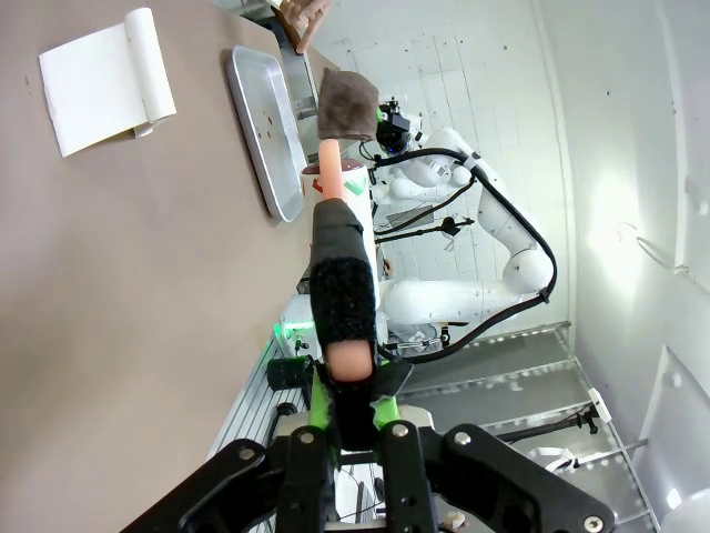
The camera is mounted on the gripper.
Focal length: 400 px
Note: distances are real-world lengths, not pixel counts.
How far from point (688,194) is point (140,511)? Round it. Answer in a sentence.
Answer: A straight line from point (140,511) to point (688,194) would be 2.9 meters long.
Which is nearer to us in this shot, point (155,48) or point (430,106)? Answer in a sentence.
Answer: Depth-wise, of point (155,48) and point (430,106), the nearer is point (155,48).
Would you say point (140,511) sits under 0.6 meters away from the camera?
Answer: yes
Determine whether point (387,202) is positioned farther from the camera than point (453,92).
Answer: no
Quick one: depth of point (688,194)? Round it. Answer in a sentence.
Answer: The image puts point (688,194) at a depth of 1.9 meters.
please estimate depth for point (411,43)
Round it. Answer in a sentence.
Answer: The range from the camera to point (411,43) is 3.4 meters.
In three-dimensional space, how far apart are point (387,202) and point (430,106)? Round it. Answer in a sentence.
Answer: The real-world distance between point (387,202) and point (430,106) is approximately 1.9 meters.
